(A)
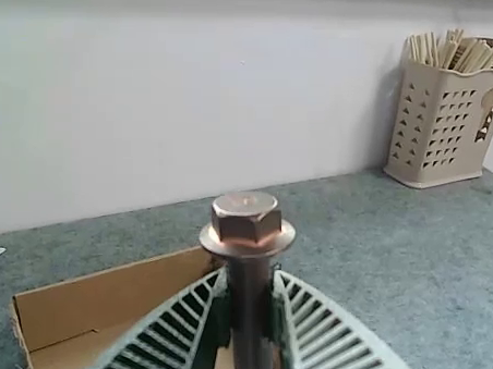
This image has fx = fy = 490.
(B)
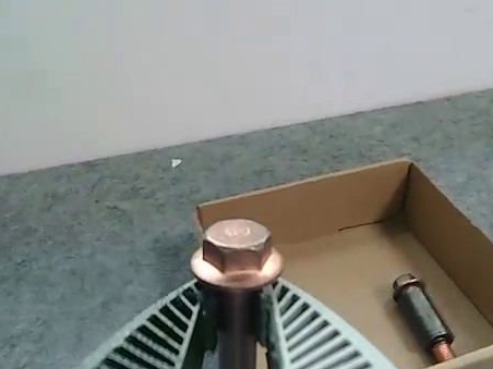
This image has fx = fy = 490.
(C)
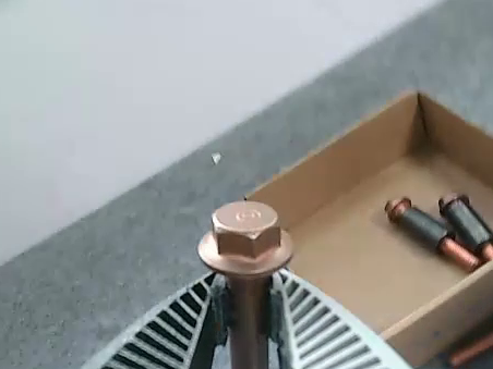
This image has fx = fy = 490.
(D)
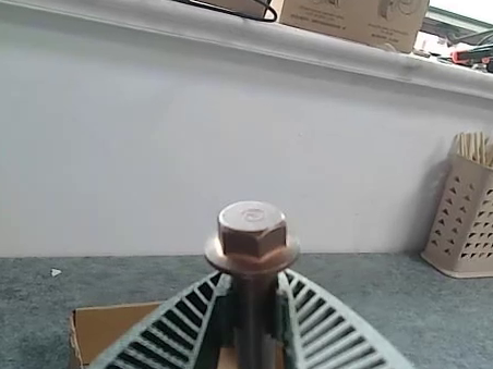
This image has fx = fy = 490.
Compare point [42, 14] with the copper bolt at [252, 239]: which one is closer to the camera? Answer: the copper bolt at [252, 239]
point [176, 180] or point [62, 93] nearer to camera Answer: point [62, 93]
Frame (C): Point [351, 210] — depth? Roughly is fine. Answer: approx. 15 inches
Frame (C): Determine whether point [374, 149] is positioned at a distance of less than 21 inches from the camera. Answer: yes
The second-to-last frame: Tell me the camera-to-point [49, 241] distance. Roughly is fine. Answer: approx. 20 inches
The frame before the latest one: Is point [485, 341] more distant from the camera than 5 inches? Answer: yes
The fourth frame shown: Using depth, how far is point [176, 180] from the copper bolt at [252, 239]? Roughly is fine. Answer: approx. 17 inches
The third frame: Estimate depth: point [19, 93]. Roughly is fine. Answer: approx. 17 inches
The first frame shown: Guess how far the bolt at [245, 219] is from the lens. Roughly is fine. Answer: approx. 5 inches
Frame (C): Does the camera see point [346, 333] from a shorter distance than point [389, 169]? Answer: yes
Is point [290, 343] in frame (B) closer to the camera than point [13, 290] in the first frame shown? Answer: yes
